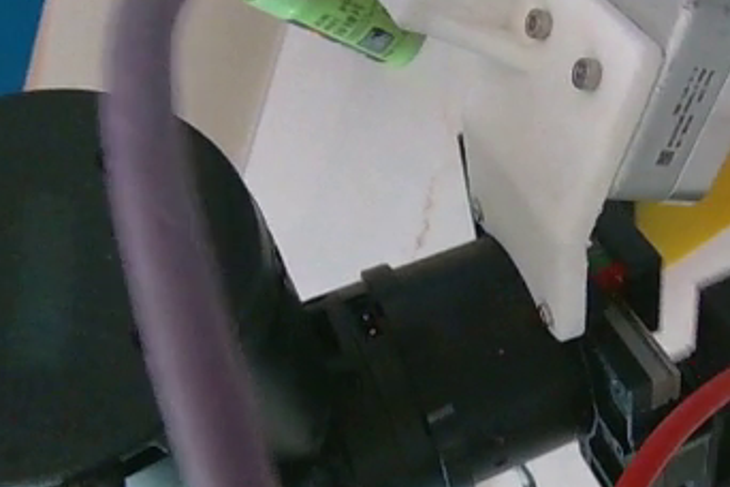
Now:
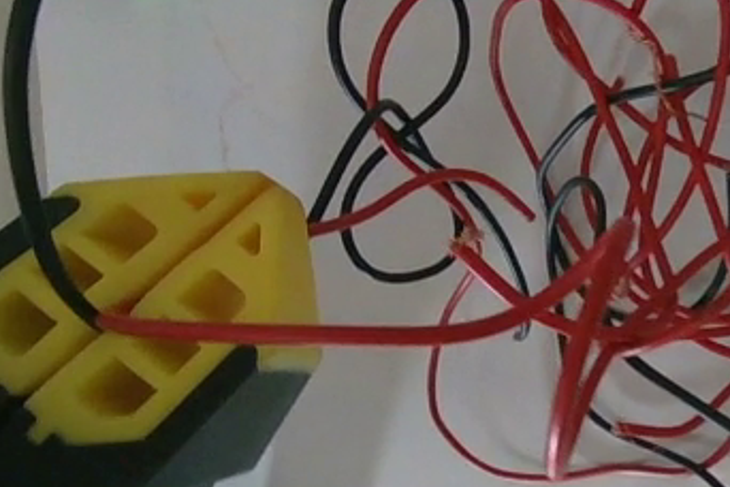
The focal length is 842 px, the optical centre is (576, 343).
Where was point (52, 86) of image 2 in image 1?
[276, 107]
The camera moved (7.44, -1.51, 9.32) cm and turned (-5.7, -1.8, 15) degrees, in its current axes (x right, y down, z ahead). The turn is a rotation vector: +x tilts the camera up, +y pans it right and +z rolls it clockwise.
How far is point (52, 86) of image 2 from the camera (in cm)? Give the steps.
Match in image 1: (276, 107)
Lens distortion: small
Without the rotation = (276, 107) rotated by (5.7, 1.8, -15) degrees = (235, 103)
Parallax in x = 235 - 52 = 183 px
Pixels from centre = 235 - 576 = -341 px
Depth = (focal length · move right - pixels from centre · move ahead) / parallax = (842 · 7.44 - (-341) · 9.32) / 183 = (6264.48 - (-3178.12)) / 183 = 9442.6 / 183 = 51.6 cm
